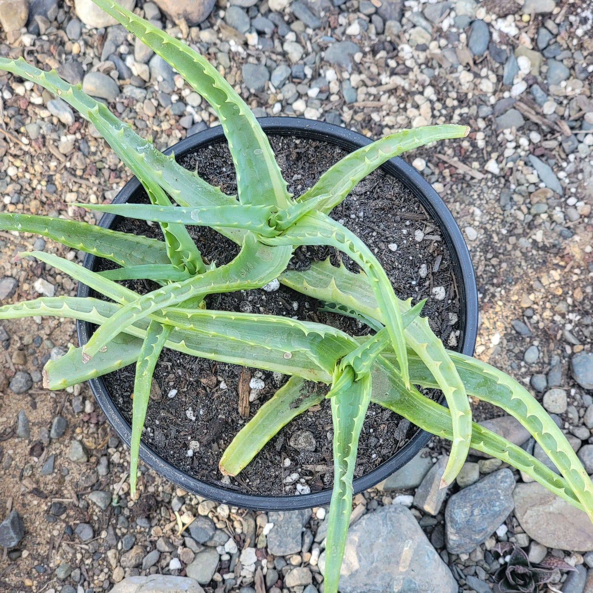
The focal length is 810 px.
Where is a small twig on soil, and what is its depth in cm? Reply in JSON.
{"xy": [244, 392], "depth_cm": 37.6}
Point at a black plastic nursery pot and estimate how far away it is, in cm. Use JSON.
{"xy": [457, 266], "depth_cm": 38.4}
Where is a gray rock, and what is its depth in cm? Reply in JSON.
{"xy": [478, 511], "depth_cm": 42.9}
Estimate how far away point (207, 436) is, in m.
0.38
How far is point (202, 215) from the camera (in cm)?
28.5
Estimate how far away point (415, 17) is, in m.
0.48
